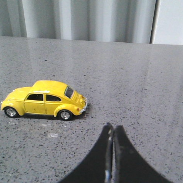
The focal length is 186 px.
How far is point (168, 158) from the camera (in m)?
0.200
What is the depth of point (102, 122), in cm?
24.5
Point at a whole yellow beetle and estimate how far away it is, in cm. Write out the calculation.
Pixel: (45, 100)
Edge pixels: (43, 114), (45, 80)
Apparent size = sqrt((45 - 43)^2 + (114 - 80)^2) = 34 px
Physical size: about 4.6 cm
Depth = focal length * physical size / apparent size = 186 * 4.6 / 34 = 25.2 cm
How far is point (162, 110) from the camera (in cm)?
28.0
